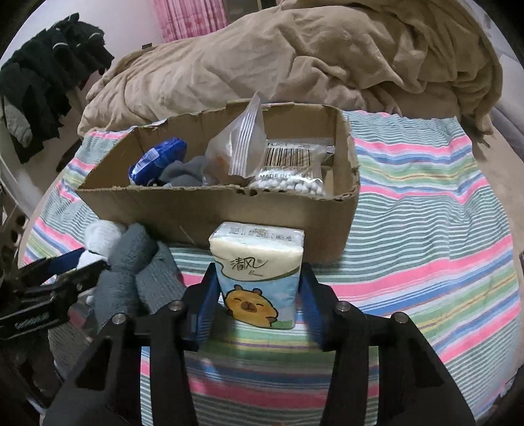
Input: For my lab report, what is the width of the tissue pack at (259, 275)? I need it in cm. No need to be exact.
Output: 4 cm
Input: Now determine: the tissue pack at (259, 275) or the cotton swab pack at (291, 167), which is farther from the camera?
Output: the cotton swab pack
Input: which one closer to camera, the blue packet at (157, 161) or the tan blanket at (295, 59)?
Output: the blue packet
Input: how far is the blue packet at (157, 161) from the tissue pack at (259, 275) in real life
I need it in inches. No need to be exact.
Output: 6 in
